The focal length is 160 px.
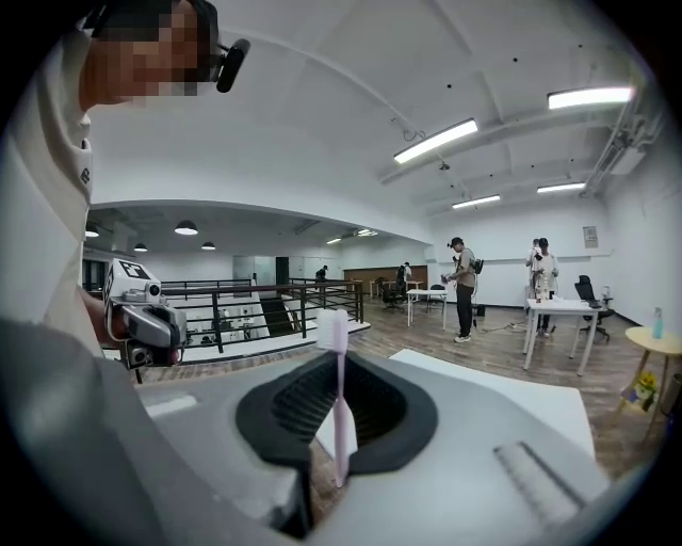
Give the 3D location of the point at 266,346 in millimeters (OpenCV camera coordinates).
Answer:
(-1108, 1098, 2112)

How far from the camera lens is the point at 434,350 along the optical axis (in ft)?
6.825

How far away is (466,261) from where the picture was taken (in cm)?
221.1

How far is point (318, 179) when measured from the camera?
8.719ft

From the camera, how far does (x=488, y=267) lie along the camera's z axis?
3.879 m

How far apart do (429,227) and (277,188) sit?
4886 mm

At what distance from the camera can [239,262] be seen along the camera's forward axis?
188.21 inches

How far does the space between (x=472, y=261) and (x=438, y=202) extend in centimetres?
265.5

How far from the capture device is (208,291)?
1.713 m

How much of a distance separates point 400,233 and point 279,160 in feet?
10.447

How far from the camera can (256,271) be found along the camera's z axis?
16.667 ft

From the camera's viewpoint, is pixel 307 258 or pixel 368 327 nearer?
pixel 368 327

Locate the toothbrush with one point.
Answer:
[339,404]

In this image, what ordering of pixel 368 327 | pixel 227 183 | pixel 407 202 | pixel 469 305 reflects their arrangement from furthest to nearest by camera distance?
pixel 407 202 → pixel 368 327 → pixel 469 305 → pixel 227 183

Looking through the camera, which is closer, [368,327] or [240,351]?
[240,351]

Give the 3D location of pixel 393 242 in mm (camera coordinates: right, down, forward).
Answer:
(1881, -1050, 5721)

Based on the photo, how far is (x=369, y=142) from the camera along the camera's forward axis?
8.288ft

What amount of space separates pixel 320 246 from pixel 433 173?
3716mm
